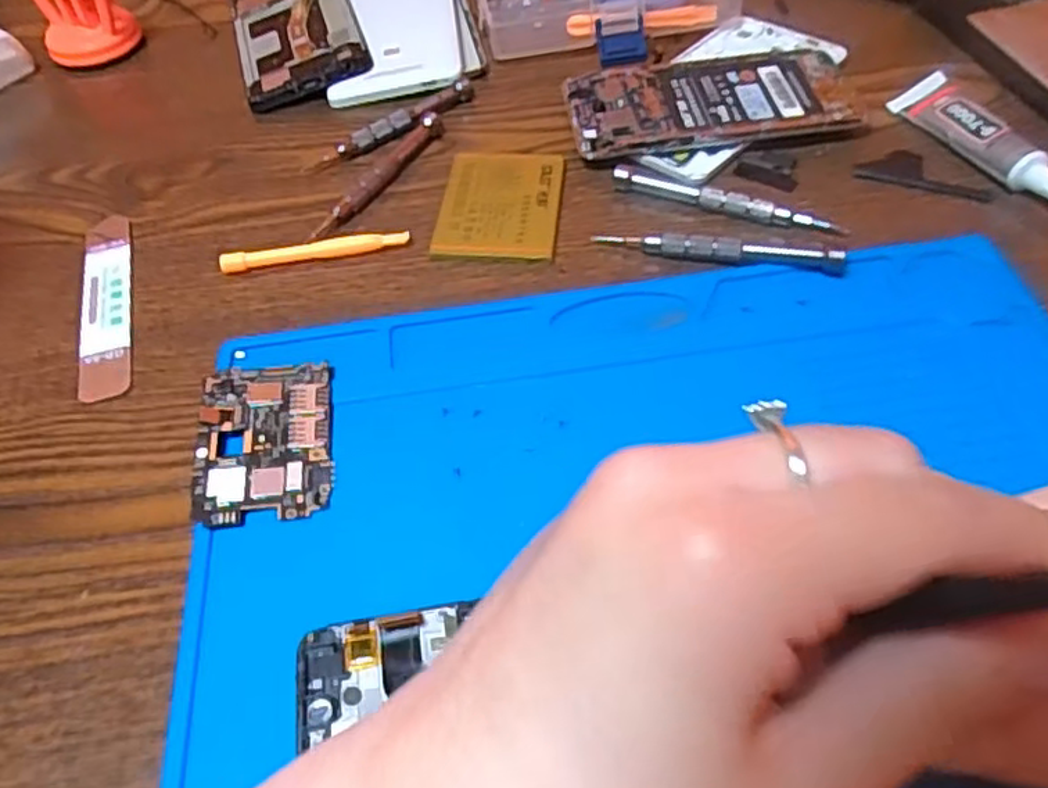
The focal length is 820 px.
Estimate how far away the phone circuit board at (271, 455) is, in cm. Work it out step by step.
Edges: (235, 367), (235, 526)
True size across the line of sight ~ 5.8 cm
Size in pixels = 526 - 367 = 159 px
Depth = focal length * true size / size in pixels = 820 * 5.8 / 159 = 29.9 cm
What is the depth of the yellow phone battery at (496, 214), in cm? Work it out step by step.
Edges: (440, 206), (561, 206)
True size across the line of sight ~ 5.6 cm
Size in pixels = 561 - 440 = 121 px
Depth = focal length * true size / size in pixels = 820 * 5.6 / 121 = 38.0 cm
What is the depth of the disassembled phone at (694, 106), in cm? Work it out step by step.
Edges: (570, 121), (848, 86)
True size across the line of sight ~ 14.2 cm
Size in pixels = sqrt((848 - 570)**2 + (121 - 86)**2) = 280 px
Depth = focal length * true size / size in pixels = 820 * 14.2 / 280 = 41.6 cm
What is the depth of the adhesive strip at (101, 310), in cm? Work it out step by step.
Edges: (108, 216), (102, 402)
True size across the line of sight ~ 8.0 cm
Size in pixels = sqrt((108 - 102)**2 + (402 - 216)**2) = 186 px
Depth = focal length * true size / size in pixels = 820 * 8.0 / 186 = 35.3 cm
